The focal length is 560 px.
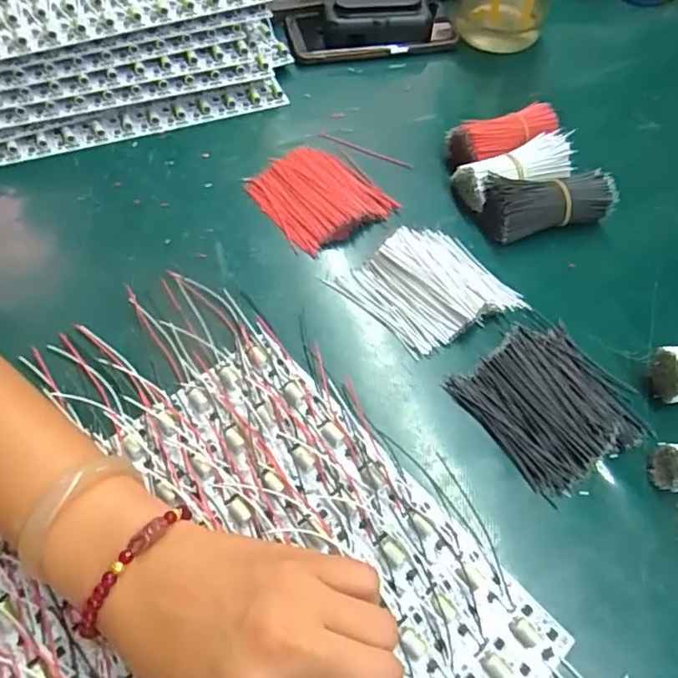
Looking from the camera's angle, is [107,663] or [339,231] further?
[339,231]

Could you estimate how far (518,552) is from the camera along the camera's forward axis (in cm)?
30.3

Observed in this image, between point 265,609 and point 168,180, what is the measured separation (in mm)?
345

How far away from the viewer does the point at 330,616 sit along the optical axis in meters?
0.222

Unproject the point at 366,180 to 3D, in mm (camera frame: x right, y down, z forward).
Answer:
(22, -126, 448)

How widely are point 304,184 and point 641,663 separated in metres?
0.365

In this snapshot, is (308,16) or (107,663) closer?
(107,663)

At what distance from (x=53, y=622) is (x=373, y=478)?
6.82 inches

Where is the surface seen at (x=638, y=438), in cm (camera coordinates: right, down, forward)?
(18.0, 6.0, 33.7)

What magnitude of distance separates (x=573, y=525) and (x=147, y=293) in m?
0.301

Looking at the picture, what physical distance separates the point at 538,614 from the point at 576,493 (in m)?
0.071

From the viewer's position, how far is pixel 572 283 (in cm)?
40.4

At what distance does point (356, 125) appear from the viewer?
497mm

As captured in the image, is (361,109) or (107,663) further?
(361,109)

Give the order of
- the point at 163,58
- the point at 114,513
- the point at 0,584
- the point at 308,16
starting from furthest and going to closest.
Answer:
the point at 308,16 → the point at 163,58 → the point at 0,584 → the point at 114,513

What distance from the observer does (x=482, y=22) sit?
556 mm

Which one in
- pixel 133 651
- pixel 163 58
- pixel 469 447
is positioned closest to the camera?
pixel 133 651

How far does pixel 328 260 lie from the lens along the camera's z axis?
1.345 feet

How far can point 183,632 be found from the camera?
21.9 cm

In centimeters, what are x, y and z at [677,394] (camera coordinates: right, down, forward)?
(20.3, 3.3, 33.7)

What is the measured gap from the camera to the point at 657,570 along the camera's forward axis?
29.9 cm

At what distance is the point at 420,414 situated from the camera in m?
0.343

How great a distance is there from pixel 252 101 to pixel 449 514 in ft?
1.277
